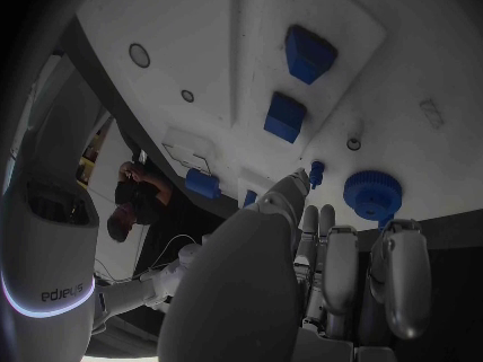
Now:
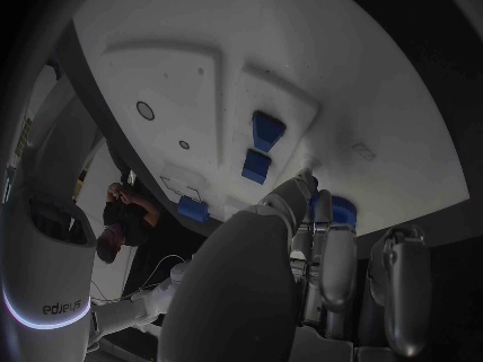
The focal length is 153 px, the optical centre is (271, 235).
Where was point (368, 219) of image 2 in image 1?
[413, 206]
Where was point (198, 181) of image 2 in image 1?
[206, 146]
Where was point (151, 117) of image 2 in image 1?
[147, 63]
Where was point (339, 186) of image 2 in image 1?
[388, 159]
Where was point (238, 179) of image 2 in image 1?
[257, 143]
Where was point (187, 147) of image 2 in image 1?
[192, 98]
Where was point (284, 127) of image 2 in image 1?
[335, 55]
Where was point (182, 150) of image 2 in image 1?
[185, 104]
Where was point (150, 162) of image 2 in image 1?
[153, 130]
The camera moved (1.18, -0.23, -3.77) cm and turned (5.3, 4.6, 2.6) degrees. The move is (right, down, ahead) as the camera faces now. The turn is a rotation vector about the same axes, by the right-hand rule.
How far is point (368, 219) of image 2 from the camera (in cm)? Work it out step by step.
In image 1: (413, 206)
Lens distortion: too large to triangulate
Depth ~ 15.7 cm
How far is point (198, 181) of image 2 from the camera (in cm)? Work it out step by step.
In image 1: (206, 146)
Lens distortion: too large to triangulate
Depth ~ 19.0 cm
